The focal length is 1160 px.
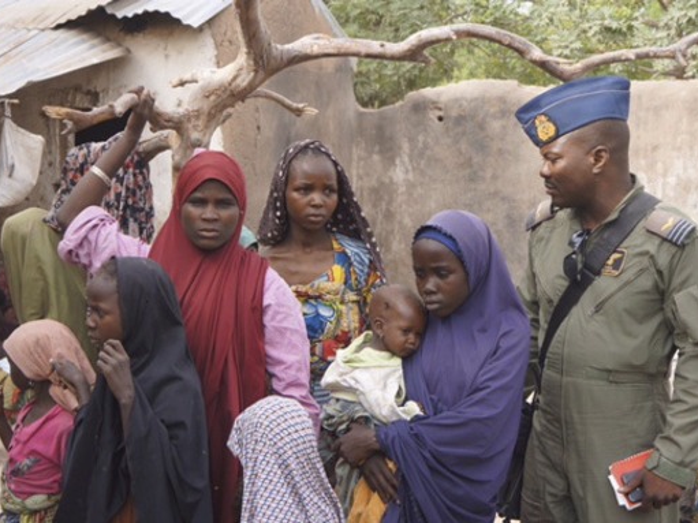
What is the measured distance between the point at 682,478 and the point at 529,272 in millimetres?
847

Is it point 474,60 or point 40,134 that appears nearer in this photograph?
point 40,134

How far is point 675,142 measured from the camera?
1103 centimetres

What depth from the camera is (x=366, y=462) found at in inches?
130

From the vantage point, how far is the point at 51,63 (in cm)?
889

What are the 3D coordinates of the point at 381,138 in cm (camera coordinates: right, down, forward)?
(34, -128, 1210)

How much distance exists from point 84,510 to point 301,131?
339 inches

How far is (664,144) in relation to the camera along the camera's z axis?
11.1 meters

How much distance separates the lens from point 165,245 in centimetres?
346

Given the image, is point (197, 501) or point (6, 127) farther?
point (6, 127)

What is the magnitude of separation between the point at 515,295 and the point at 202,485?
1.06 meters

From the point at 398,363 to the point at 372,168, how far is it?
348 inches

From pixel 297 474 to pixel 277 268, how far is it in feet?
3.36

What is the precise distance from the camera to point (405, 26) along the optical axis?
15.2m

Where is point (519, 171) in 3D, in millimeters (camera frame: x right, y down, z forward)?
(1688, -891, 11454)

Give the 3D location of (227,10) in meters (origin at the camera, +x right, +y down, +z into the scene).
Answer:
(-1.03, -2.14, 9.84)

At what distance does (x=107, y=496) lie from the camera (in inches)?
123

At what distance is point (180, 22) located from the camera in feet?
31.5

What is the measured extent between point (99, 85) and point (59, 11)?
0.73 m

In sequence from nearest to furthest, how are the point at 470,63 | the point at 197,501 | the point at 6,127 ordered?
the point at 197,501
the point at 6,127
the point at 470,63

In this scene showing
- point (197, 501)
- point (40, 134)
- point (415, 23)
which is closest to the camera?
point (197, 501)

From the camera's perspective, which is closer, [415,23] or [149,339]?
[149,339]

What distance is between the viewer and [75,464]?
10.3 feet
